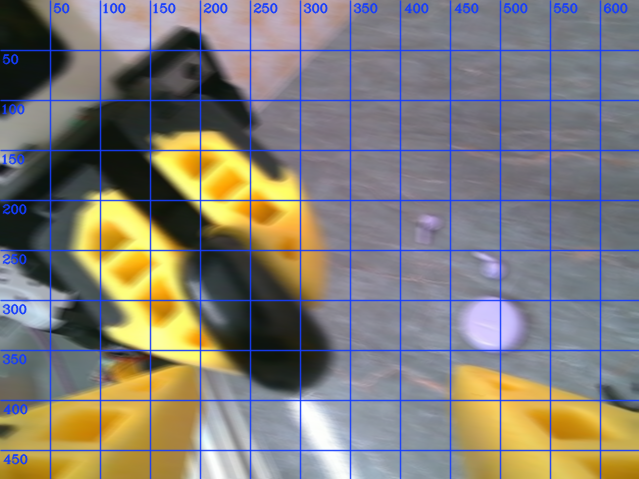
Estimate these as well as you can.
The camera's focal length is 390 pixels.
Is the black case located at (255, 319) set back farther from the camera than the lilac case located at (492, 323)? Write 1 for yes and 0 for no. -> 0
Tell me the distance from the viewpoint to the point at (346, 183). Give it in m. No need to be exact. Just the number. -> 0.51
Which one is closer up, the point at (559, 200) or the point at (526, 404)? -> point at (526, 404)
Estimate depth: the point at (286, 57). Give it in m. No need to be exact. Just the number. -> 0.75
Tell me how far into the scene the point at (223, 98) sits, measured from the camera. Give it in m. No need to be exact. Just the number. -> 0.15
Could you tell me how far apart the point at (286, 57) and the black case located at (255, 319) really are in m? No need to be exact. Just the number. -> 0.76
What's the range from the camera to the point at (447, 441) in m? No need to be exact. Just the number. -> 0.33
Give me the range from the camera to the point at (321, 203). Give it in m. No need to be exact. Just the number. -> 0.52
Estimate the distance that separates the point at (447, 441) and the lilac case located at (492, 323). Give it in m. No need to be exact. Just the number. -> 0.11
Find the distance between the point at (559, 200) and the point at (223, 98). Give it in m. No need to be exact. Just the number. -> 0.35
